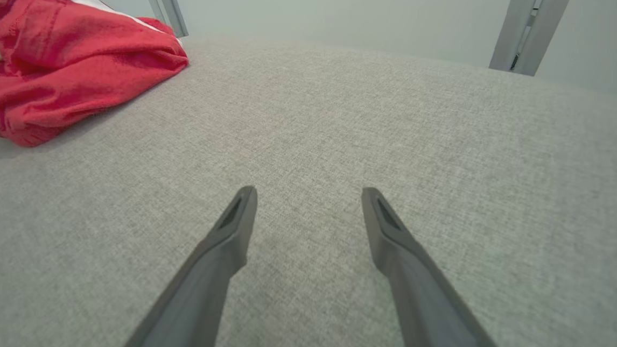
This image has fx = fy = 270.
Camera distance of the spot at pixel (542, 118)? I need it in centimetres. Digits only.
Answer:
16.3
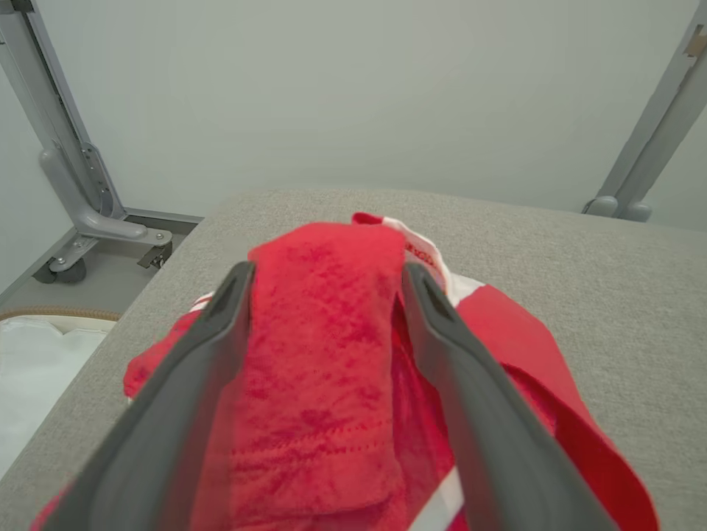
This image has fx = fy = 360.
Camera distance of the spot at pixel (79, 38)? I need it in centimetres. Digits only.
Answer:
52.5
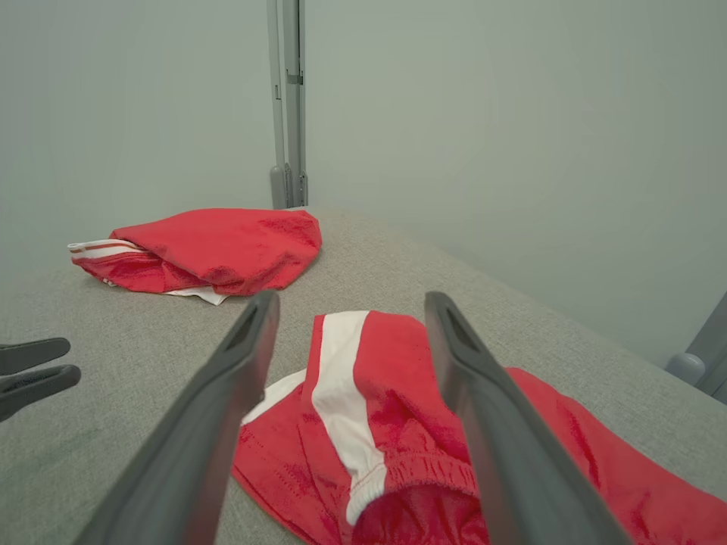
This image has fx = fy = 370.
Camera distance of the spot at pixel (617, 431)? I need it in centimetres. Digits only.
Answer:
25.2
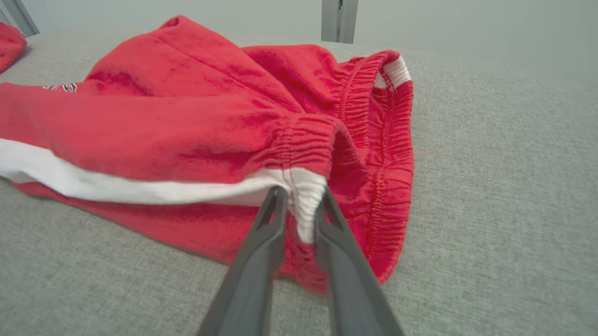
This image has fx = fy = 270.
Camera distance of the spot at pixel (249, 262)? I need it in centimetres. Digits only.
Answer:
6.7
